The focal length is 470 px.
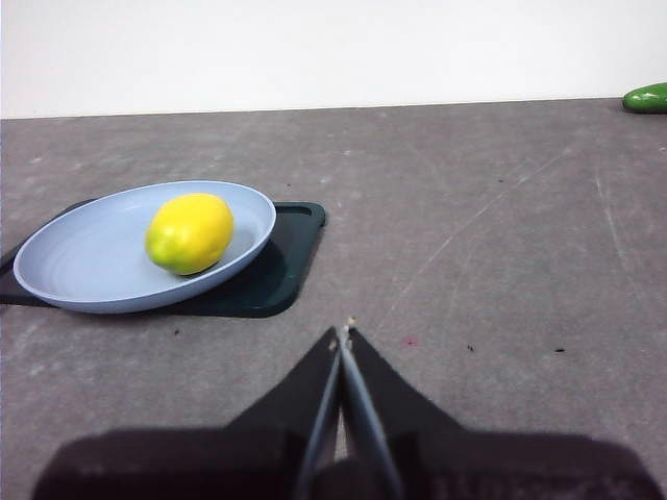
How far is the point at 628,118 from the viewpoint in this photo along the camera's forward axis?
0.631 metres

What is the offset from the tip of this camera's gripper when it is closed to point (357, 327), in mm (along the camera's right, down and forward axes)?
(11, 28, 184)

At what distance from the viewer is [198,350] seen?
1.019 feet

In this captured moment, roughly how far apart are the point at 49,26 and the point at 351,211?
643mm

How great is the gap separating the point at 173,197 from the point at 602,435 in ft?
1.301

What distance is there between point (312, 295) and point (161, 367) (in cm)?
11.4

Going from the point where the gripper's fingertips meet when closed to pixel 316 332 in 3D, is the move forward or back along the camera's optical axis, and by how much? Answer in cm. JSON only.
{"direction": "forward", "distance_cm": 18.3}

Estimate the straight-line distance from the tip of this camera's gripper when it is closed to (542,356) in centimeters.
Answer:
19.8

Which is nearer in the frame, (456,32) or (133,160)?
(133,160)

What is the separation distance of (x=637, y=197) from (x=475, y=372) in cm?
28.6

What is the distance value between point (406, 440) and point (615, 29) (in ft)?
2.546

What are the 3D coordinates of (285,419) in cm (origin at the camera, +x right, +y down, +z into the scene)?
(-1.0, 3.0, 8.2)

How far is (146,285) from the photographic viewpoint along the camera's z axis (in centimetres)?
36.0

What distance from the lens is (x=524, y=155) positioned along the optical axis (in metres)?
0.548

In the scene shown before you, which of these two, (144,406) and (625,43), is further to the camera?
(625,43)

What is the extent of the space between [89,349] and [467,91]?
0.632 metres

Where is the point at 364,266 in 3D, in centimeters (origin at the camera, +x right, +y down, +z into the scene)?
(1.8, 1.4, 38.0)

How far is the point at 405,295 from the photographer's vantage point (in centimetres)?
34.4

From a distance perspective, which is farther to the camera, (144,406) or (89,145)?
(89,145)

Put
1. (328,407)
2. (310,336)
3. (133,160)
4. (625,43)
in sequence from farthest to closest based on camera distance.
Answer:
(625,43), (133,160), (310,336), (328,407)

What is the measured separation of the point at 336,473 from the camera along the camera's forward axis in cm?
11.0

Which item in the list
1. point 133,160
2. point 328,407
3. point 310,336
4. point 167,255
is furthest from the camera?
point 133,160

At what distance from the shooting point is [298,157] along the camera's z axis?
1.939ft

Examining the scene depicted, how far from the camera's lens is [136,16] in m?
0.728

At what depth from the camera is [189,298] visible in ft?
1.082

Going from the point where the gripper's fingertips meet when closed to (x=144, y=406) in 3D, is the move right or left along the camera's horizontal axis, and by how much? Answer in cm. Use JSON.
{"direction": "left", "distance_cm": 11.4}

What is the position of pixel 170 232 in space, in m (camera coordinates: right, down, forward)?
(-0.123, -0.011, 0.337)
